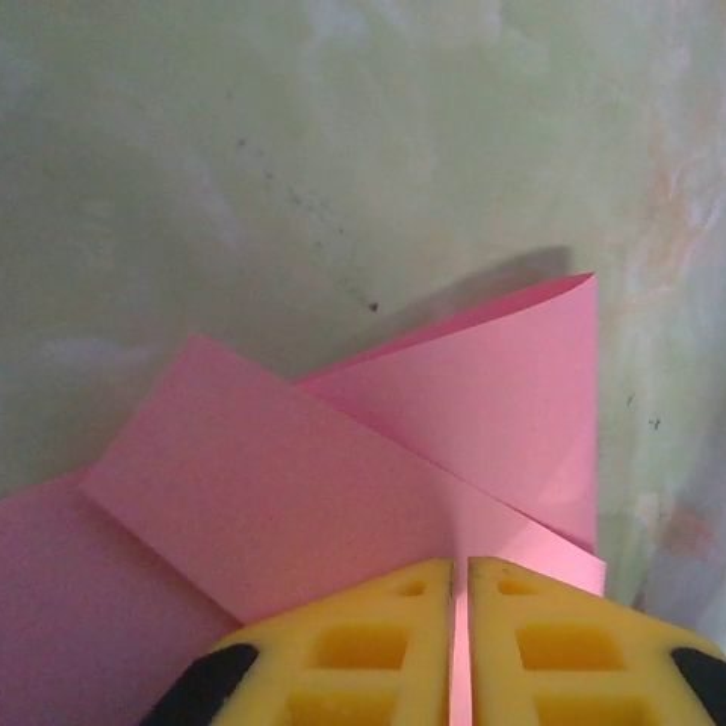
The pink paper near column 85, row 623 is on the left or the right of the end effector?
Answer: left
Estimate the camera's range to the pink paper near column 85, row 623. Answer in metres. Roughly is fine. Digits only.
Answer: 0.06
